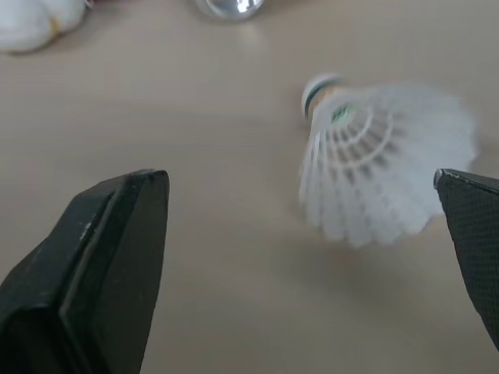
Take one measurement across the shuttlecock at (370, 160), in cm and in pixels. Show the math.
Physical span ≈ 6.9 cm
Opposite edges: (304, 159), (471, 163)
Span in the image = √((471 - 304)² + (163 - 159)²) = 167 px
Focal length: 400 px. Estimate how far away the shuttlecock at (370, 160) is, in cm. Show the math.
Distance from the camera = focal length × physical span / span in the image = 400 × 6.9 / 167 = 16.5 cm
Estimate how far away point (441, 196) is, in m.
0.101
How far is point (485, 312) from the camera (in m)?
0.080
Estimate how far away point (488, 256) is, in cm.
7.9
